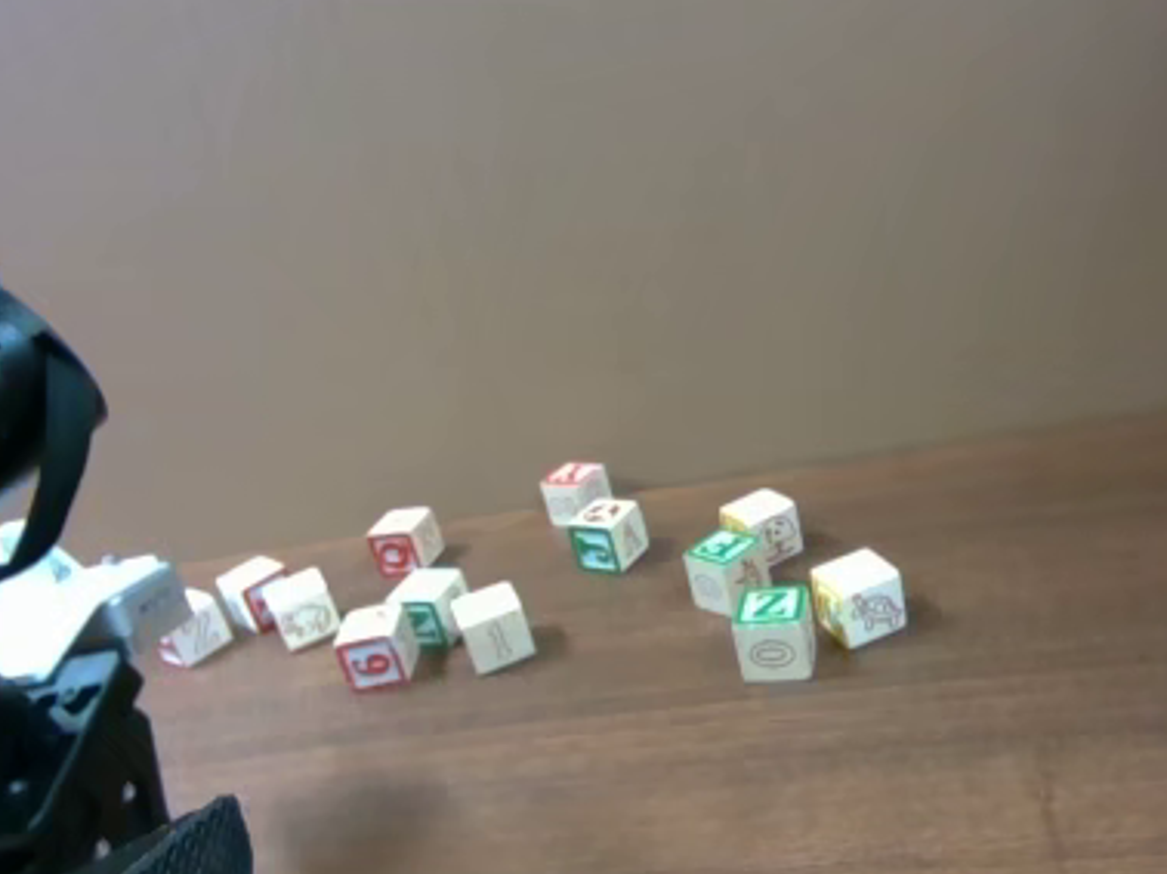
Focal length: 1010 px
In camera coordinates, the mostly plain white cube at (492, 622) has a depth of 0.477 m.
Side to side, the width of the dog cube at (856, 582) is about 0.038 m.
